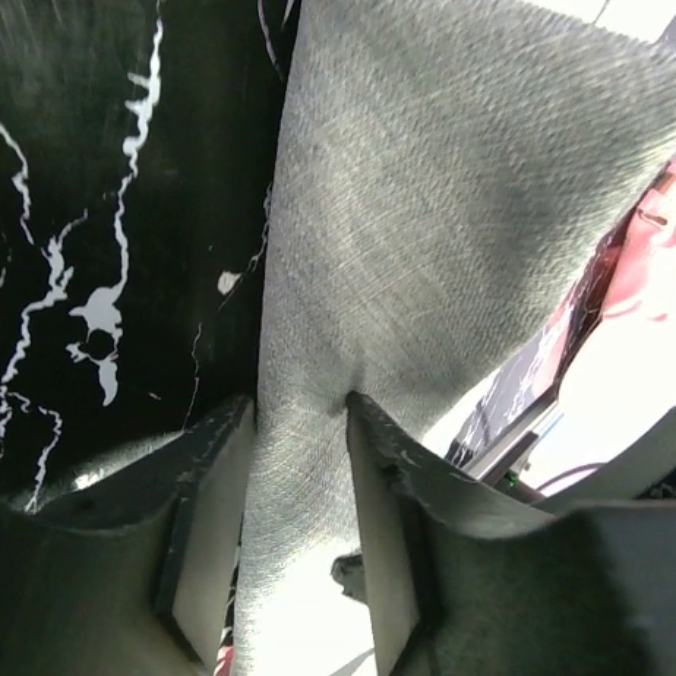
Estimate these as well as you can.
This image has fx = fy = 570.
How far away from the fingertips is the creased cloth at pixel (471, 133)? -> 8.0 cm
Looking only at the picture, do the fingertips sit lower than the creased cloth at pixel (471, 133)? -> yes
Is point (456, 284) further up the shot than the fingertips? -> yes
